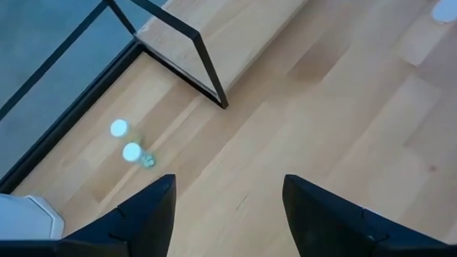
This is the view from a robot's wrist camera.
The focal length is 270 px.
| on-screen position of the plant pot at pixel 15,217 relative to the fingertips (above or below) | Below |
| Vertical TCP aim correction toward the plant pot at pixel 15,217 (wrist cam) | Down |
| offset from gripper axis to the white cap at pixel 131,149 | Left 0.11 m, then down 0.08 m |
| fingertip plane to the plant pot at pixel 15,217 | 0.20 m |
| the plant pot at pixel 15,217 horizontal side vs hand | Left |
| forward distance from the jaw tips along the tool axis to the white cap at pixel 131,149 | 0.26 m |
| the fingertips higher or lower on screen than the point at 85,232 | Higher |
